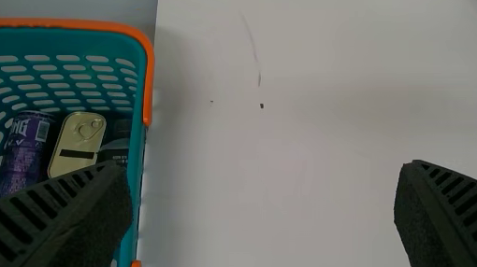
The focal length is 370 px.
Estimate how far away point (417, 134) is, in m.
0.439
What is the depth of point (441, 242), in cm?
8.1
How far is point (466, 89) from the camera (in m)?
0.471
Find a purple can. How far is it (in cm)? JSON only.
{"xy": [24, 153], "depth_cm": 46.1}
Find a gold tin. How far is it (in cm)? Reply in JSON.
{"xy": [79, 146], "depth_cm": 48.1}
